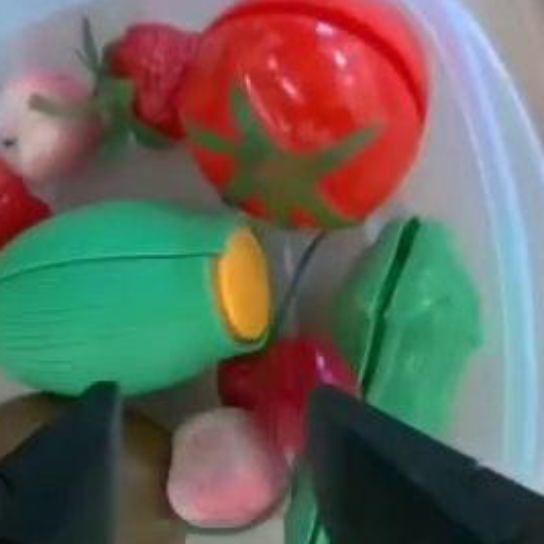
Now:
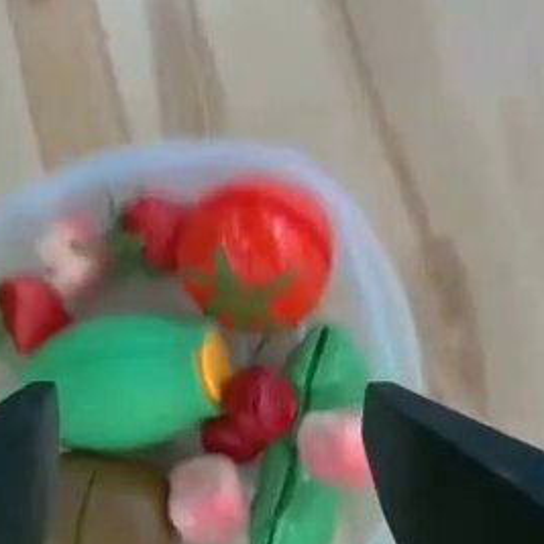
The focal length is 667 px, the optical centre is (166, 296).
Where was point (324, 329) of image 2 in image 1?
[411, 226]
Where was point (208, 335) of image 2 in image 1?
[233, 235]
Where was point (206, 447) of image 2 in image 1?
[224, 398]
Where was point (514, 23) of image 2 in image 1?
out of view
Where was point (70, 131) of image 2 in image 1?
out of view
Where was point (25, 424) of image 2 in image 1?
on the gripper
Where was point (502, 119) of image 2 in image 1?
out of view
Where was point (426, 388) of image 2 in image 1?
out of view
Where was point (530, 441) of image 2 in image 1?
out of view
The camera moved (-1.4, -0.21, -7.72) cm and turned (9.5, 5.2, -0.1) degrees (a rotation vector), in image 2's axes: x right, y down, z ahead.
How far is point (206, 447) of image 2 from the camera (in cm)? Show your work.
Same point in image 1: (224, 398)
Lens distortion: small
Corrected for the turn = (224, 398) rotated by (-9.5, -5.2, 0.1) degrees = (164, 515)
Parallax in y = 515 - 447 = 68 px
Pixels from centre = 515 - 296 = 219 px
Depth = (focal length · move down - pixels from centre · move ahead) / parallax = (667 · (-0.21) - 219 · (-7.72)) / 68 = (-140.07 - (-1690.68)) / 68 = 1550.61 / 68 = 22.8 cm
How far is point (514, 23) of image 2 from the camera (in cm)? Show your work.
Same point in image 1: out of view, so can't triangulate
Depth ≈ 24.5 cm
